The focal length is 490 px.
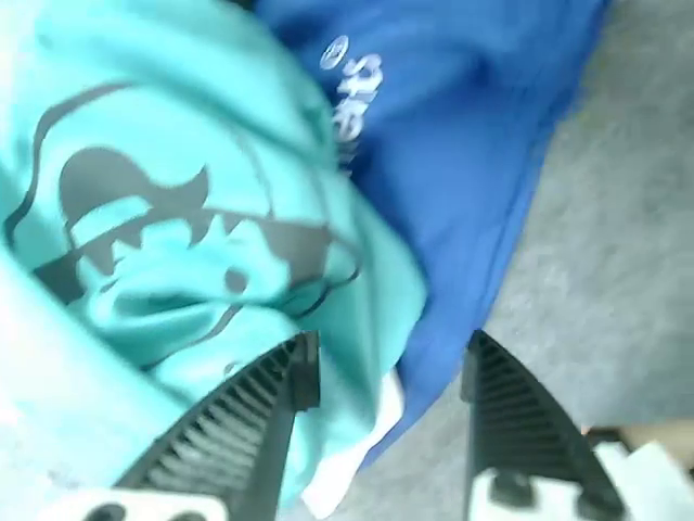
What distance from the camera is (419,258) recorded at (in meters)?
0.228

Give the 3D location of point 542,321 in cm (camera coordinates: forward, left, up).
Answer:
(22.9, -9.2, -2.8)

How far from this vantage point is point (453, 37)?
183mm

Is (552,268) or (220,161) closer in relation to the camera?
(220,161)

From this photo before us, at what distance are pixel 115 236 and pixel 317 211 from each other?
7.4 centimetres

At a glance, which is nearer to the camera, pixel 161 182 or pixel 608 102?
pixel 161 182

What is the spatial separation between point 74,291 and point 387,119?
13.7 centimetres

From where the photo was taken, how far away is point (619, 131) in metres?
0.205

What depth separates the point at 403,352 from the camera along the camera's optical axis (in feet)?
0.787

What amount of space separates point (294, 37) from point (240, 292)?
11.4 centimetres

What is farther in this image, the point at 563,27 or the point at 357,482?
the point at 357,482

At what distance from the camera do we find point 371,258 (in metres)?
0.200

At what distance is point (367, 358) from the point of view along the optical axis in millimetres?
202

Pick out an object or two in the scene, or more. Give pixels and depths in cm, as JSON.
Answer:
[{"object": "teal shirt", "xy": [163, 228], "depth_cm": 17.8}, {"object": "blue shirt", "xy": [455, 142], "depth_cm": 21.2}]

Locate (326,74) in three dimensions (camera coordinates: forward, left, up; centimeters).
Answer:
(20.8, 0.8, 7.9)

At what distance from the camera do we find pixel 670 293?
0.217 metres

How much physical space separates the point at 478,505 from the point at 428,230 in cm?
16.0

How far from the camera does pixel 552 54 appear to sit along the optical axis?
0.173 meters
